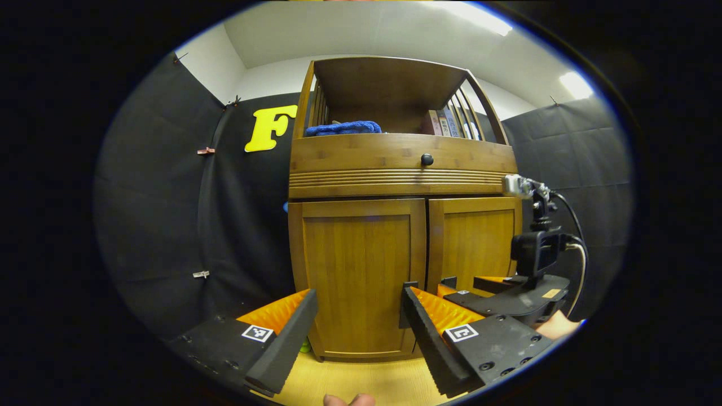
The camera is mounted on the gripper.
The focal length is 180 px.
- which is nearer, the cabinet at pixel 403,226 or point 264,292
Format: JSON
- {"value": "cabinet at pixel 403,226"}
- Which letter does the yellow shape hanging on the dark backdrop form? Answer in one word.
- F
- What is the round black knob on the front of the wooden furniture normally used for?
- Pulling the drawer open
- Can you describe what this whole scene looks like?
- A wooden cabinet with two lower doors, a drawer and an open top shelf stands in front of dark hanging sheets. Some books and a blue item sit on the shelf, and a yellow letter hangs to the left. Black and orange gripper jaws reach in from the bottom, with another device visible on the right.
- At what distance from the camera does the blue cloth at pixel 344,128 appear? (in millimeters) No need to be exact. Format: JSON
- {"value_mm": 416}
